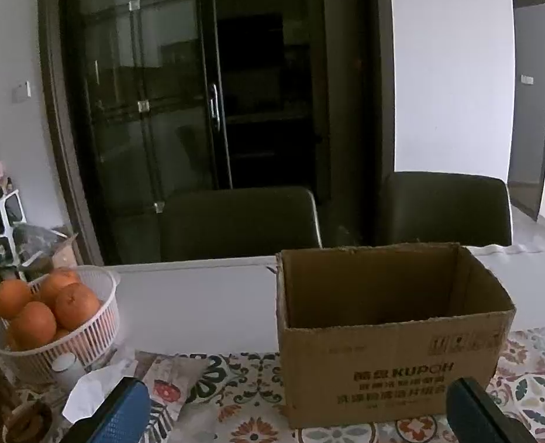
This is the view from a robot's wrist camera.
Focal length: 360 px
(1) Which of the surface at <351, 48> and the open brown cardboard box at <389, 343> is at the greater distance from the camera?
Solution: The surface at <351, 48>.
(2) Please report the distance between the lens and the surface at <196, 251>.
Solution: 80.1 centimeters.
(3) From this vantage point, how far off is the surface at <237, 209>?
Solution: 80.0 centimeters.
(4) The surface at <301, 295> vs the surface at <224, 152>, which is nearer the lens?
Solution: The surface at <301, 295>.
